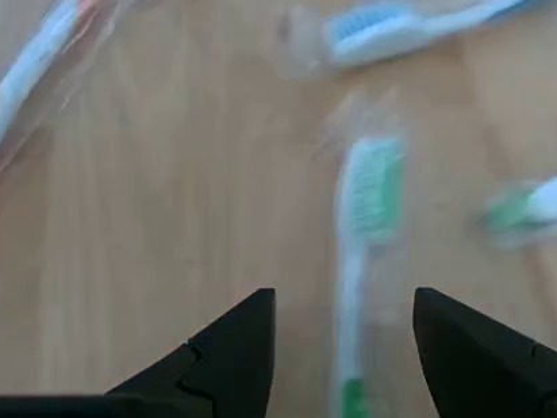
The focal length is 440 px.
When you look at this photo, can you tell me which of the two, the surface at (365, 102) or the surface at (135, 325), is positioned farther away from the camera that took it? the surface at (365, 102)
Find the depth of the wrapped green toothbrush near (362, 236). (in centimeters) 12.0 cm
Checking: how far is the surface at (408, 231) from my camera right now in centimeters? 12.2 cm
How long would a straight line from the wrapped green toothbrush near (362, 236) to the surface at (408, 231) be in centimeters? 1.4 cm
